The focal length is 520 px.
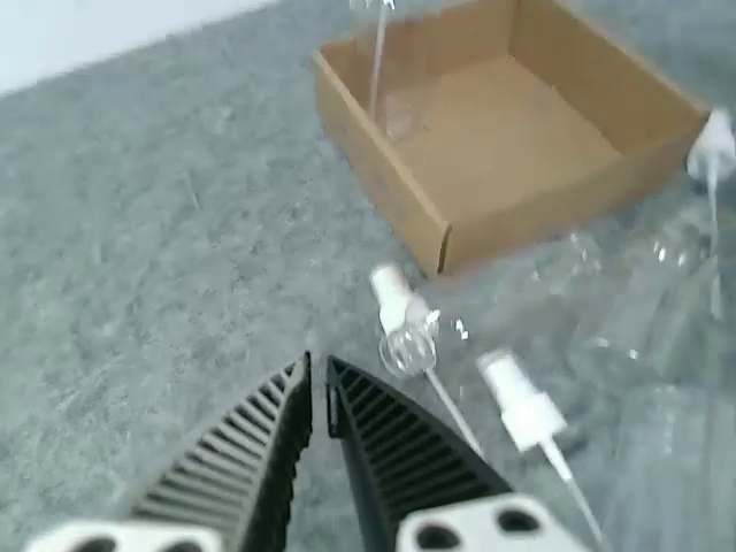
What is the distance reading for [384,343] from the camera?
0.876ft

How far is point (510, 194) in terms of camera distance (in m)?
0.331

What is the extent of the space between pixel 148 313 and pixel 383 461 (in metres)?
0.231

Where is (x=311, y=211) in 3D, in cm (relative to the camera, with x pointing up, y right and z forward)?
(4.4, -3.4, 32.1)

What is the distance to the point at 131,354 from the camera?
273mm

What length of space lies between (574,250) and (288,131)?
21.1 cm

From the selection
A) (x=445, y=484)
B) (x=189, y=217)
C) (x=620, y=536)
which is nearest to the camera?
(x=445, y=484)

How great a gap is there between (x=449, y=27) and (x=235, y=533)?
1.233 ft

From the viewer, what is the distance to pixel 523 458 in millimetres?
219

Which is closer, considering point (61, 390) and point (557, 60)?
point (61, 390)

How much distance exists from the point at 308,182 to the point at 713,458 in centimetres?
25.6

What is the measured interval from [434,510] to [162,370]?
0.221 m

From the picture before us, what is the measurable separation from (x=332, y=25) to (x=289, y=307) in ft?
0.926

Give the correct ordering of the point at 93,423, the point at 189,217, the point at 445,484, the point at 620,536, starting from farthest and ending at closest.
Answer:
the point at 189,217
the point at 93,423
the point at 620,536
the point at 445,484

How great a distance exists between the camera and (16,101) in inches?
15.92

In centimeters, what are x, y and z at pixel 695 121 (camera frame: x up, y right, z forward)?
(8.6, 17.6, 27.9)

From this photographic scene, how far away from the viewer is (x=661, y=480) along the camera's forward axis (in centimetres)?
20.8

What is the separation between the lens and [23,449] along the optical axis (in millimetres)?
250

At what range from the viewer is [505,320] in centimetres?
24.8

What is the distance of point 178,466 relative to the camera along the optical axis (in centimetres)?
8.7

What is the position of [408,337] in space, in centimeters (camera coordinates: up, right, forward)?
(-2.6, 2.0, 24.1)

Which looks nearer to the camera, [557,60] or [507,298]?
[507,298]
